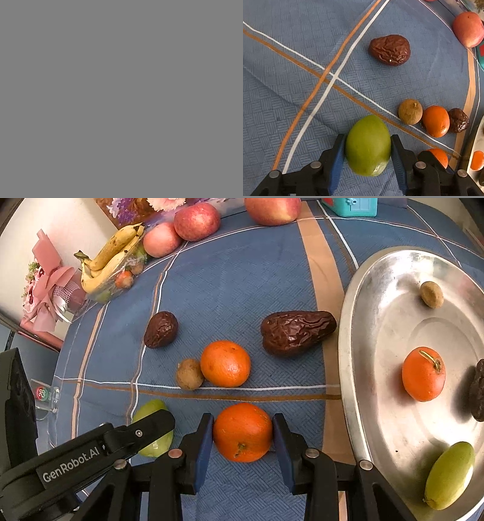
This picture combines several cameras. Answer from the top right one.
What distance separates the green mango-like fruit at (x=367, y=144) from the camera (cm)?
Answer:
10
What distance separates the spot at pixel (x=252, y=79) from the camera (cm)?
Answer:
10
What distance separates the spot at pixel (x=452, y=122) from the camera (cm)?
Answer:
16
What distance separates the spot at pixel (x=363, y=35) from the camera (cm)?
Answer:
15
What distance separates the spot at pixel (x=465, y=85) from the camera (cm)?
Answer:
20
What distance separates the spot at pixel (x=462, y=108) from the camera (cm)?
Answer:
19
